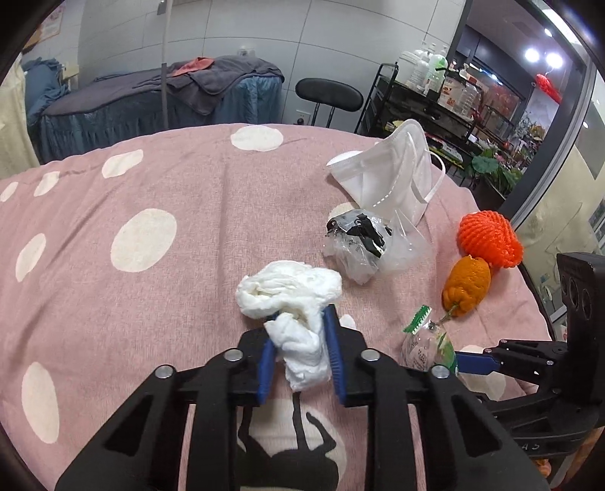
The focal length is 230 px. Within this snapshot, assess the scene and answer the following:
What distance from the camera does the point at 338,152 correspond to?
27.7cm

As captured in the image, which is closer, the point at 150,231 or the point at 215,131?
the point at 150,231

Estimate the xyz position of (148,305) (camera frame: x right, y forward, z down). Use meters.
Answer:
(-0.105, 0.129, 0.035)

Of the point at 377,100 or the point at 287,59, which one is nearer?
the point at 377,100

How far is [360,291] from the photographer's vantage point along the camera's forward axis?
17.0 centimetres

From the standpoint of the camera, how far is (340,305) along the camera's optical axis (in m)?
0.157

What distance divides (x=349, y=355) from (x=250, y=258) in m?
0.105

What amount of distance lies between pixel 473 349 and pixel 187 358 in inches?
9.96

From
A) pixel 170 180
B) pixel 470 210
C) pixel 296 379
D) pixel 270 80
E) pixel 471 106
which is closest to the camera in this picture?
pixel 296 379

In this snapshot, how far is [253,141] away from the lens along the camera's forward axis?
26.5 centimetres

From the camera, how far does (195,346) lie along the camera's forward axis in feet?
0.393

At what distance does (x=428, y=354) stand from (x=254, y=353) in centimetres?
10.7

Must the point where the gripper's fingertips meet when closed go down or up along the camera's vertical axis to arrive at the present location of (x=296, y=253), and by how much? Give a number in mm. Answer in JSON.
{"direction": "up", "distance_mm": 35}

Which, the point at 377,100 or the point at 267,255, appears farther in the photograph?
the point at 377,100

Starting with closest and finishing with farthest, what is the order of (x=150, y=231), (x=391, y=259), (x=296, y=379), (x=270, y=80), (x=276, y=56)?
1. (x=296, y=379)
2. (x=391, y=259)
3. (x=150, y=231)
4. (x=270, y=80)
5. (x=276, y=56)

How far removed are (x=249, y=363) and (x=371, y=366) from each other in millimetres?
44

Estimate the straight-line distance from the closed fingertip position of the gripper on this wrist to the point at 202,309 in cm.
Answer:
6.4

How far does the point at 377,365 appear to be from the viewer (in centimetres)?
7.2

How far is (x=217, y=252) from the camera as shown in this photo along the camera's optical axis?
0.535ft

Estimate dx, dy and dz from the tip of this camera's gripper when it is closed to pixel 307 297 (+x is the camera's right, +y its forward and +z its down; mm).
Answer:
(2, -13, -12)

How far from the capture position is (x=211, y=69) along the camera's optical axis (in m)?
0.541

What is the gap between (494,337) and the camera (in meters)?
0.182

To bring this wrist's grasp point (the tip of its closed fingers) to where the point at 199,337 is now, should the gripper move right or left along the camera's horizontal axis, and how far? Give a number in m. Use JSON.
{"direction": "left", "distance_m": 0.062}

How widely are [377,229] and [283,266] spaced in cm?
6.5

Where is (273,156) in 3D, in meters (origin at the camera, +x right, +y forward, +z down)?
(-0.034, 0.248, -0.110)

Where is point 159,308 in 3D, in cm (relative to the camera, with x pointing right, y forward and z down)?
(-9.6, 13.0, 3.7)

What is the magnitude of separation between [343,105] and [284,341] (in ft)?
3.503
